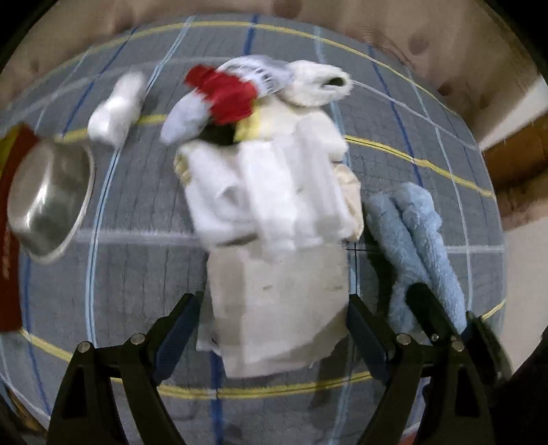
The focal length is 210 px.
- Please estimate how far the point at <282, 262> lies from the point at <132, 169>. Measure in cm. Number only.
= 14.2
- What's the as-the-crow-flies distance from the point at <355, 228> to the point at <387, 108> in cm? Number only.
= 20.9
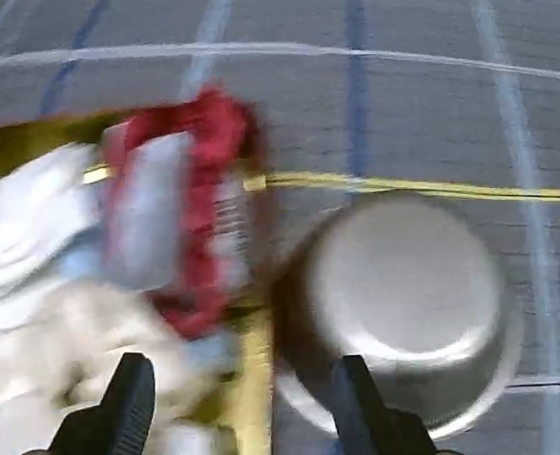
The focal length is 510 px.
- Please estimate how far the point at <470, 299> lies from the point at <356, 331>. Measure in cm. Number only.
= 5.1
- What's the as-the-crow-flies distance from the point at <161, 437> to the point at <125, 111> in cm? Number only.
= 16.0
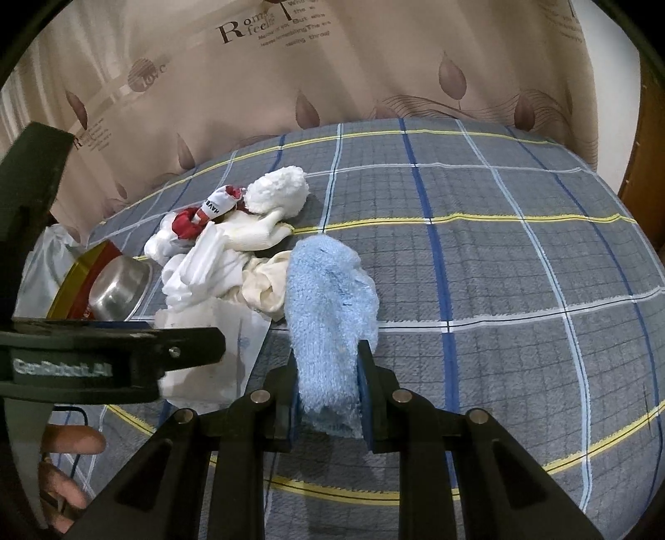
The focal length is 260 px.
- Please estimate how far the point at <475, 276> lies from the point at <376, 82>. Measure in cm. Number only.
= 36.5
- What's the as-the-crow-flies distance from the point at <369, 484> to the point at <410, 283> in cm? Number only.
= 14.2
